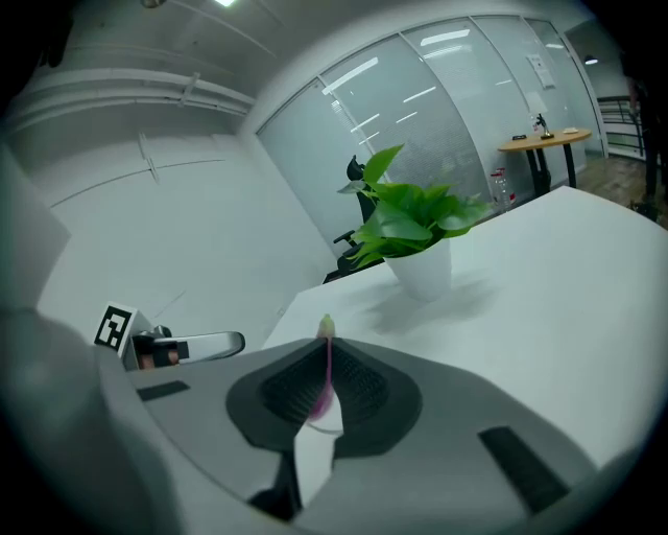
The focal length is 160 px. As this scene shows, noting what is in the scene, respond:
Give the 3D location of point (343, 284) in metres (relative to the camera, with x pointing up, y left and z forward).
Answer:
(-0.056, -0.030, 0.436)

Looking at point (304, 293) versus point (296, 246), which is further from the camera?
point (296, 246)

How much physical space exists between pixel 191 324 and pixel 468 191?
2905 millimetres

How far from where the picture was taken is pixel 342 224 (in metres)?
2.06

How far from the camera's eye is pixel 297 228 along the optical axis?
2.10m

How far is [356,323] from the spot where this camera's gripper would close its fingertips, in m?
0.19

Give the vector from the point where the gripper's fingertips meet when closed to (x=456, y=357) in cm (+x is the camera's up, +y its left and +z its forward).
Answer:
(-5.3, -14.7, 3.0)

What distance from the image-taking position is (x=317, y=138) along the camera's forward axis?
1.57m

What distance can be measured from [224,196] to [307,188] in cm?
100.5

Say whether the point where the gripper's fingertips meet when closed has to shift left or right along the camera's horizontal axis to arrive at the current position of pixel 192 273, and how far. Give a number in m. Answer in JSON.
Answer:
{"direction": "left", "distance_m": 1.074}

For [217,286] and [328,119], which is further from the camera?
[328,119]

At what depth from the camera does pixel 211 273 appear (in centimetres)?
110.3

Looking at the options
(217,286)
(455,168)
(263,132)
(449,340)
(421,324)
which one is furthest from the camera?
(263,132)

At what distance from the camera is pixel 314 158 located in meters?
1.71

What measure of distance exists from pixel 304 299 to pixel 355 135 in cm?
185.5

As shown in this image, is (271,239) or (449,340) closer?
(449,340)

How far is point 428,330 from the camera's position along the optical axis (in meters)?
0.19

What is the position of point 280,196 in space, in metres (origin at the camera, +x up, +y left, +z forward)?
(0.933, 0.730, 2.029)

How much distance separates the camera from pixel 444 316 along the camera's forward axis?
0.626 ft

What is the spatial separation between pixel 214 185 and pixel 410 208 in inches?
74.79

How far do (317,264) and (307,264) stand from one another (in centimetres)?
20.2

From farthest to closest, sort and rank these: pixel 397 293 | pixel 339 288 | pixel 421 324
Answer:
1. pixel 339 288
2. pixel 397 293
3. pixel 421 324

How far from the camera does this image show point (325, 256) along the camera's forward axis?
235.1 centimetres

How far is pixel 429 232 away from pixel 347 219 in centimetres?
194.5

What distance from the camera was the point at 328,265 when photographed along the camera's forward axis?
7.713 feet

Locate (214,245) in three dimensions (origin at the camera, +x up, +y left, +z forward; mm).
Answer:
(170, 1036, 1189)

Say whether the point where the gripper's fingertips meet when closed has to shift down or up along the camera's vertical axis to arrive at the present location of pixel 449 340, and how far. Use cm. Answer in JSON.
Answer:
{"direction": "down", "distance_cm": 4.1}
